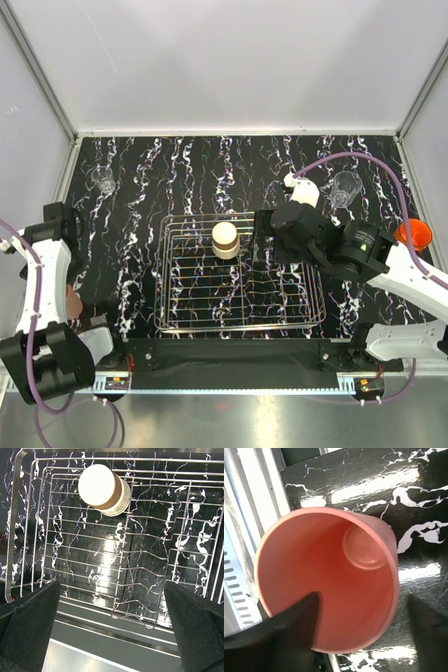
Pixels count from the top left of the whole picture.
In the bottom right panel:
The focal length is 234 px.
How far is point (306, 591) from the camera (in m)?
0.180
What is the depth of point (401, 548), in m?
0.244
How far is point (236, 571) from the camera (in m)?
0.296
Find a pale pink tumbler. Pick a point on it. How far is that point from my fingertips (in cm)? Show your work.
Where the fingertips would meet: pixel (363, 601), depth ≈ 14.9 cm
Pale pink tumbler: pixel (324, 556), depth ≈ 21.9 cm
Forward = object depth − fingertip depth = 21.9 − 14.9 = 7.0 cm
Right of the fingertips ≈ -3.7 cm
Down from the fingertips ≈ -3.2 cm
Straight-line distance = √(forward² + right² + down²) = √(7.0² + (-3.7)² + (-3.2)²) = 8.5 cm
